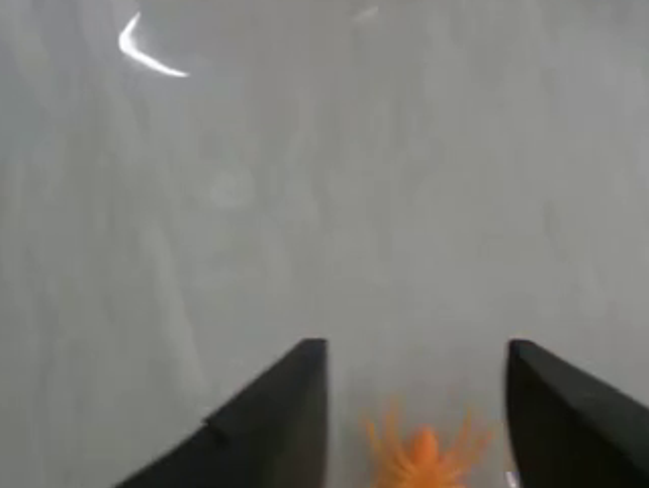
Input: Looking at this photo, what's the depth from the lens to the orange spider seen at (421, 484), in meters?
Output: 0.129 m
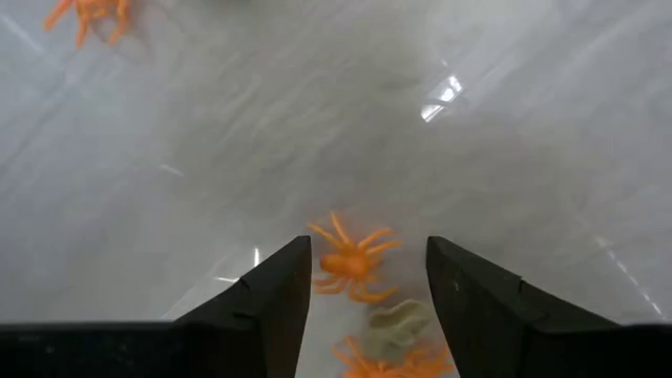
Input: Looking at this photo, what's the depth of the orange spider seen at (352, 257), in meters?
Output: 0.114 m
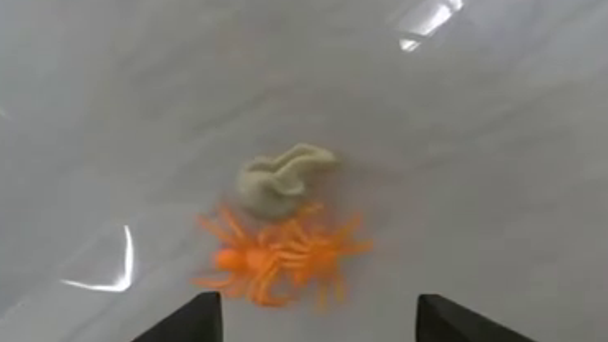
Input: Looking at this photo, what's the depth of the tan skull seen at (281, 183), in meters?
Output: 0.139 m
